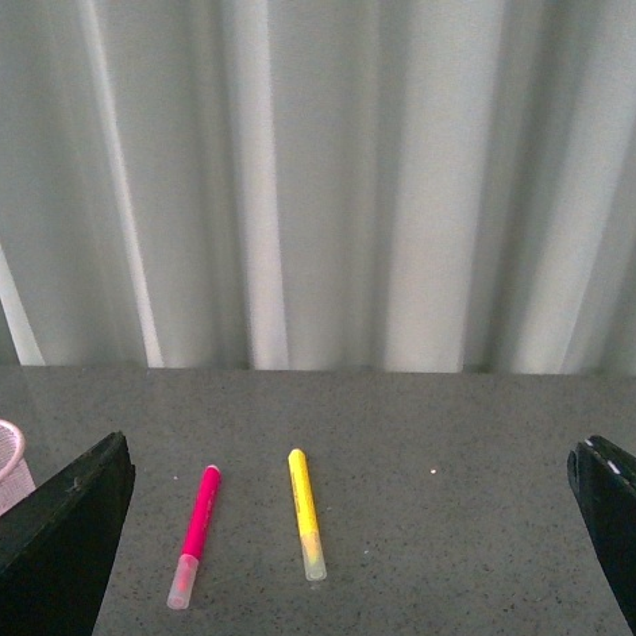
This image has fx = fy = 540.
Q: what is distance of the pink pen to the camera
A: Its depth is about 0.428 m.
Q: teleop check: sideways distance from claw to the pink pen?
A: Best guess: 0.093 m to the left.
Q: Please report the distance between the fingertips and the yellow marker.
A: That's about 0.368 m.
